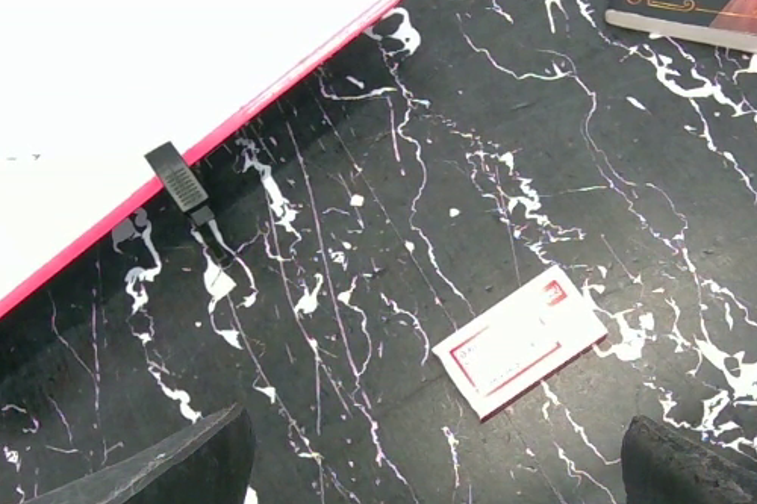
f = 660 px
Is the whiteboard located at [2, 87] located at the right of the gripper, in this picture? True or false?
false
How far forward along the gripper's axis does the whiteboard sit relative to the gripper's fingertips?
17 cm
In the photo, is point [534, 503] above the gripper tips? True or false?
false
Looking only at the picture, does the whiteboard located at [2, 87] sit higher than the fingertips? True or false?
true
